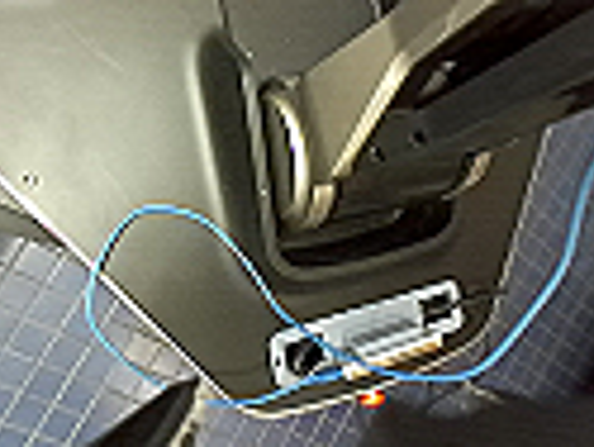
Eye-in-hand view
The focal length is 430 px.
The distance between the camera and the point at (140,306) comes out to 0.336 m.
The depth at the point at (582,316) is 1.144 m.
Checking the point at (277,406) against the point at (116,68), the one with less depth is the point at (116,68).
